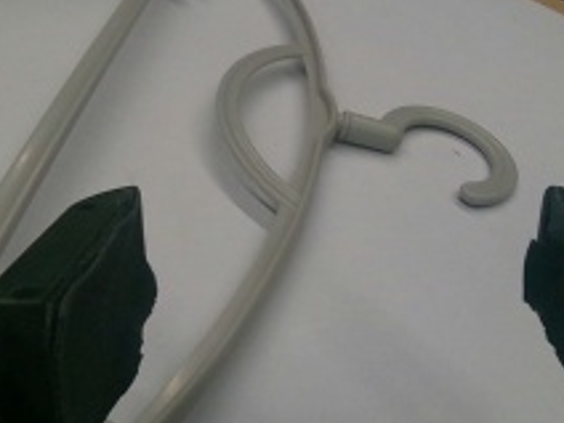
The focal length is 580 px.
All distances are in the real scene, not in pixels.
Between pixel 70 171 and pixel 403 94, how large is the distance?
167 millimetres

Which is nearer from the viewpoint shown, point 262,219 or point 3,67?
point 262,219

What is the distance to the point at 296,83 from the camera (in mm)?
281

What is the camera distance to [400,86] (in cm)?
29.7

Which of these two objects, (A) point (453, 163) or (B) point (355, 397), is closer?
(B) point (355, 397)

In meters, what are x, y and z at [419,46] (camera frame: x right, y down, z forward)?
(0.080, -0.097, 0.334)

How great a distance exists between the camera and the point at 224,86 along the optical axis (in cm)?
25.9

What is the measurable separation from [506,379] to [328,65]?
18.2 cm

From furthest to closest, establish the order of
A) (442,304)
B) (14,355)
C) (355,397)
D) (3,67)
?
(3,67), (442,304), (355,397), (14,355)

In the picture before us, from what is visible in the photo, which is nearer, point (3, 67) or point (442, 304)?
point (442, 304)

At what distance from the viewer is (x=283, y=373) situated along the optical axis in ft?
0.548

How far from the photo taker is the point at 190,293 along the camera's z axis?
7.12 inches

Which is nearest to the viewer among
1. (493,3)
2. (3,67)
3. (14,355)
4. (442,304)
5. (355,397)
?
(14,355)

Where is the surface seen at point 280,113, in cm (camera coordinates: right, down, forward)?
(-0.1, -4.5, 25.9)

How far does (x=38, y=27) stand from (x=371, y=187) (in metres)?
0.178

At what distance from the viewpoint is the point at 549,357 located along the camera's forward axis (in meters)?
0.187

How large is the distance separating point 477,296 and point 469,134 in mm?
97

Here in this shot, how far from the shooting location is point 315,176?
8.96 inches

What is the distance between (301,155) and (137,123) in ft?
0.226

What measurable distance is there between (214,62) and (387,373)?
175 mm

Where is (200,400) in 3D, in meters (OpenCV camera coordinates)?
(-0.022, 0.050, 0.157)

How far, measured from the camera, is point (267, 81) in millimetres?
277

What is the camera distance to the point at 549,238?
0.092 m
